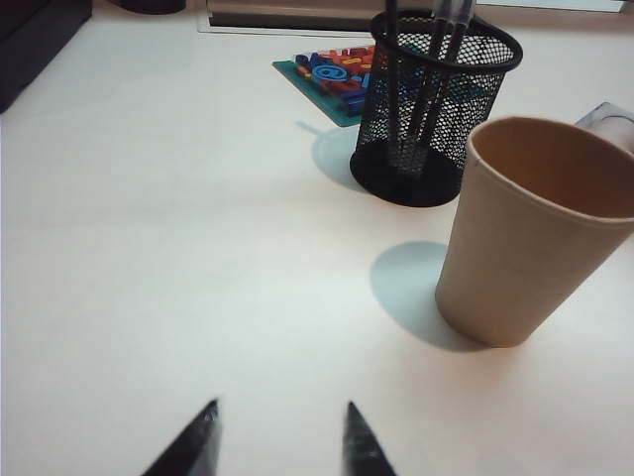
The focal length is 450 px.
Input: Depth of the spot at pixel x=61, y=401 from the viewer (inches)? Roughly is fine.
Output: I'd estimate 7 inches.
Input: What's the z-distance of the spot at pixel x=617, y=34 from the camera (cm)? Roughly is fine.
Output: About 66 centimeters from the camera.
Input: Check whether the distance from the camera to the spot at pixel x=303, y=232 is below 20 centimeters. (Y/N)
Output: N
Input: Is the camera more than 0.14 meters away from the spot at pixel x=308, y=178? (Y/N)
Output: Y
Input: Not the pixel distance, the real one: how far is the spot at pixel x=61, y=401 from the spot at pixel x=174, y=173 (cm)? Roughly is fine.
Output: ~16 centimeters
